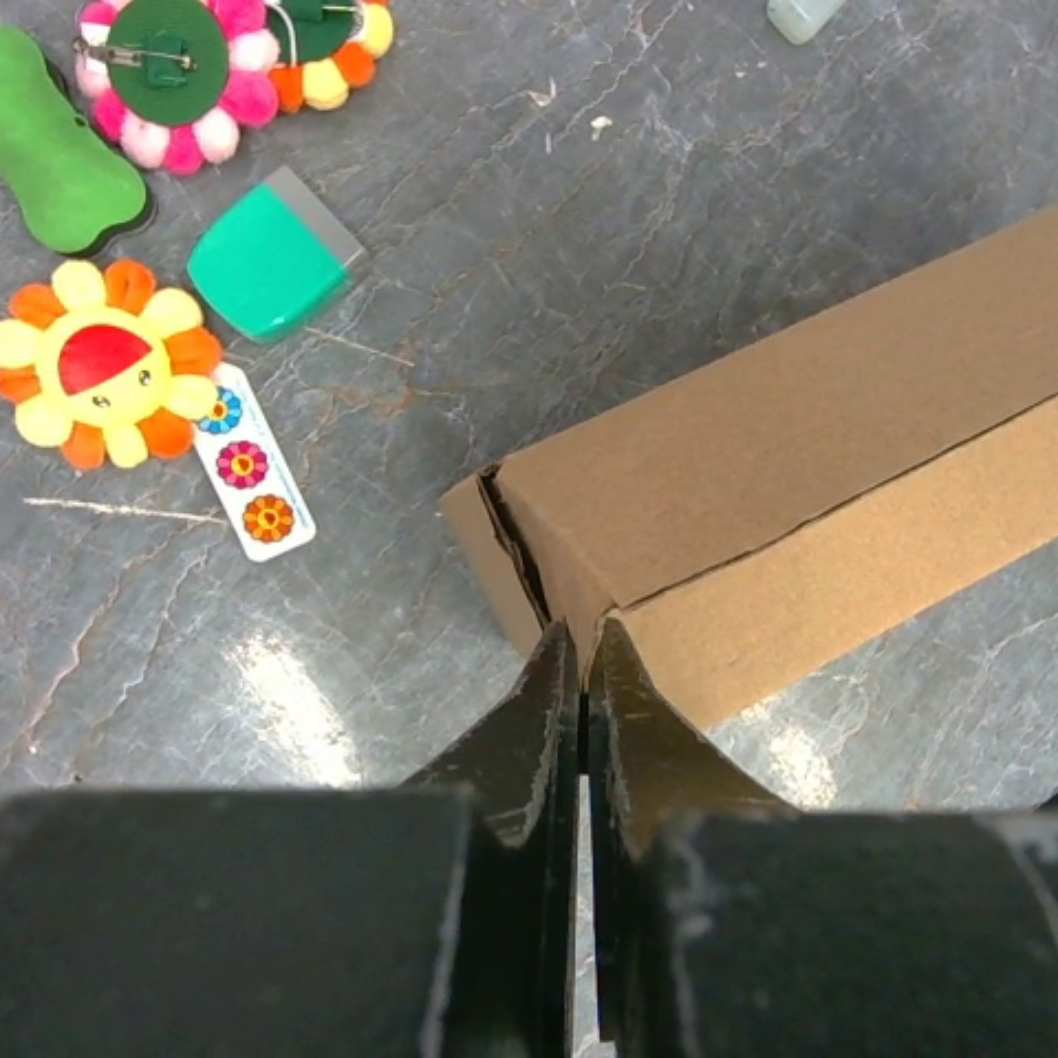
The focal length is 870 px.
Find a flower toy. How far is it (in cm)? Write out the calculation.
Location: (106, 358)
Endpoints: (16, 417), (202, 316)
Span in the image = √((202 − 16)² + (417 − 316)²) = 212 px
Real span ≈ 6.8 cm
Depth = focal length × real span ÷ span in the image = 870 × 6.8 ÷ 212 = 27.9 cm
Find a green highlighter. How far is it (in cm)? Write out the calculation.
Location: (272, 258)
Endpoints: (221, 313), (328, 212)
Span in the image = √((328 − 221)² + (313 − 212)²) = 147 px
Real span ≈ 5.1 cm
Depth = focal length × real span ÷ span in the image = 870 × 5.1 ÷ 147 = 30.2 cm
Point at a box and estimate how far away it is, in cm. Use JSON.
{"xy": [821, 483], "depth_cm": 16.4}
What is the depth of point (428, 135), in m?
0.327
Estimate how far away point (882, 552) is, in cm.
16.2
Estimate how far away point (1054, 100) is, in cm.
38.5
